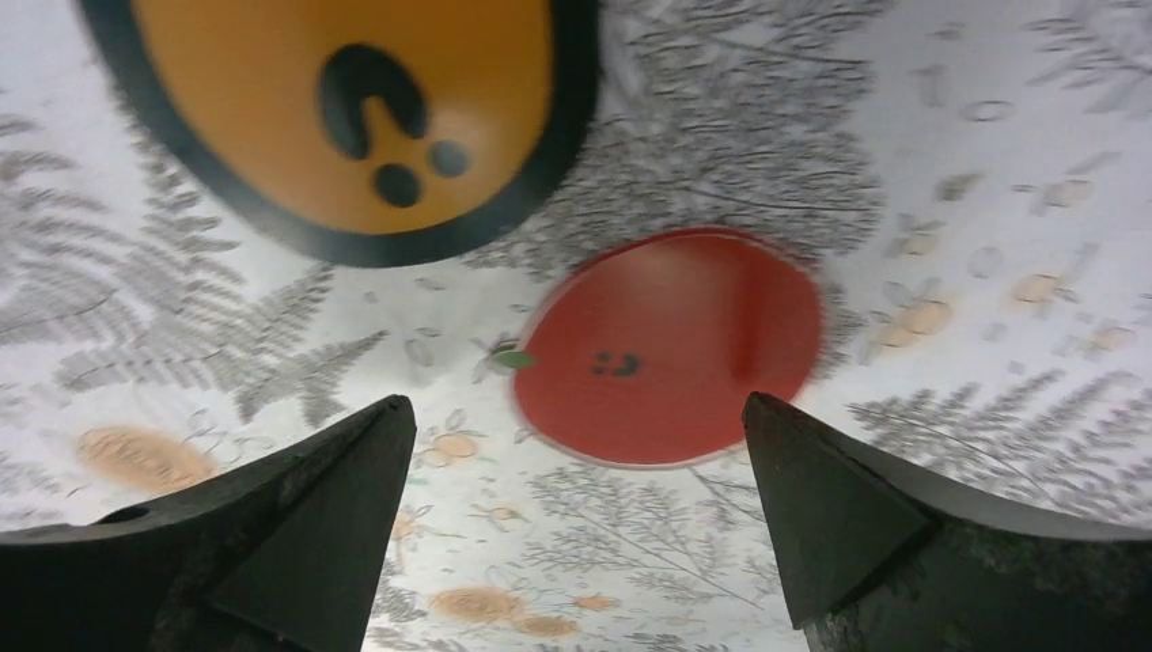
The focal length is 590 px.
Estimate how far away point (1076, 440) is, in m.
0.18
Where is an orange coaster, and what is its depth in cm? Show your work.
Pixel: (678, 329)
Endpoints: (520, 404), (818, 294)
Span in the image = √((818 - 520)² + (404 - 294)²) = 318 px
Actual span ≈ 8.2 cm
Distance from the camera = focal length × actual span / span in the image = 590 × 8.2 / 318 = 15.2 cm
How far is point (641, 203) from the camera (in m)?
0.12
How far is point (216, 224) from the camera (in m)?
0.12
